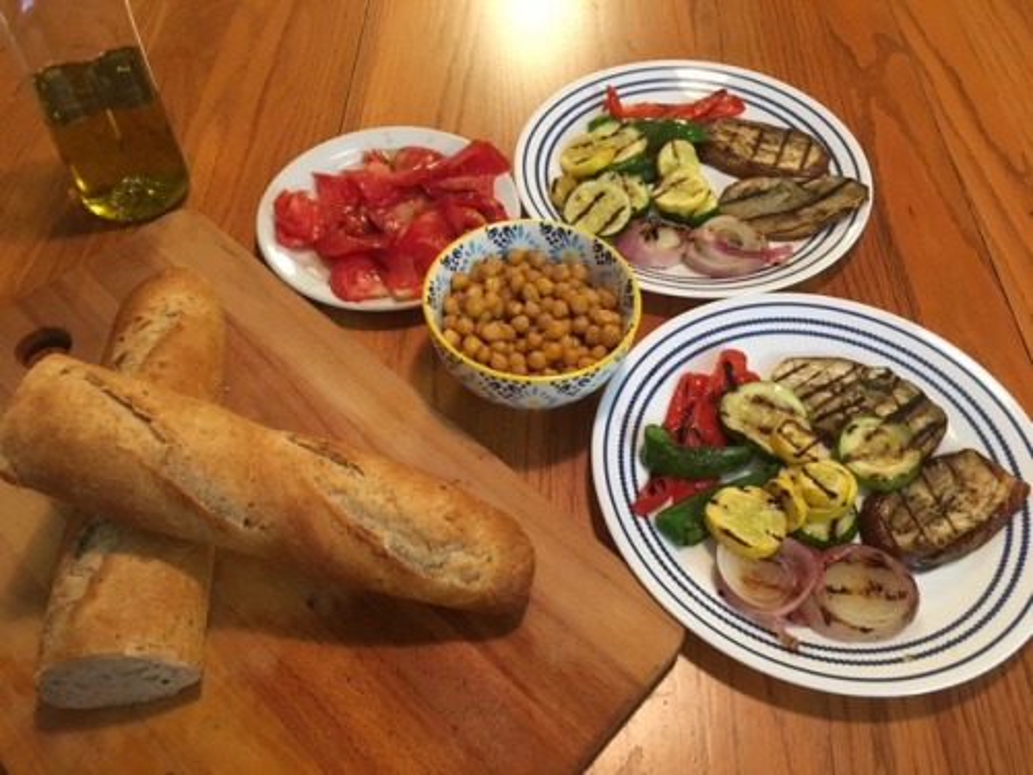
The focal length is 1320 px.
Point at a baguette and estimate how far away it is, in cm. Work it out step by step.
Location: (127, 567)
Edge pixels: (106, 703), (180, 269)
Span in pixels = √((180 − 106)² + (703 − 269)²) = 440 px
True span ≈ 23.0 cm
Distance from the camera = focal length × true span / span in pixels = 1320 × 23.0 / 440 = 69.0 cm
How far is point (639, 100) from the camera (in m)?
1.03
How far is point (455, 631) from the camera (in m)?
0.72
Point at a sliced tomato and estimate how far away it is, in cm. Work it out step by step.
Location: (391, 215)
Edge pixels: (288, 246), (509, 166)
Span in pixels = √((509 − 288)² + (246 − 166)²) = 235 px
True span ≈ 16.2 cm
Distance from the camera = focal length × true span / span in pixels = 1320 × 16.2 / 235 = 91.0 cm
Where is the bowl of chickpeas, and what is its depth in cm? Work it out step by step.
Location: (531, 313)
Edge pixels: (424, 304), (639, 319)
Span in pixels = √((639 − 424)² + (319 − 304)²) = 216 px
True span ≈ 13.2 cm
Distance from the camera = focal length × true span / span in pixels = 1320 × 13.2 / 216 = 80.7 cm
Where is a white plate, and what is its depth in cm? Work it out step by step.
Location: (684, 89)
Edge pixels: (531, 118), (870, 205)
Span in pixels = √((870 − 531)² + (205 − 118)²) = 350 px
True span ≈ 26.4 cm
Distance from the camera = focal length × true span / span in pixels = 1320 × 26.4 / 350 = 99.6 cm
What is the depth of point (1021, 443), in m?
0.79
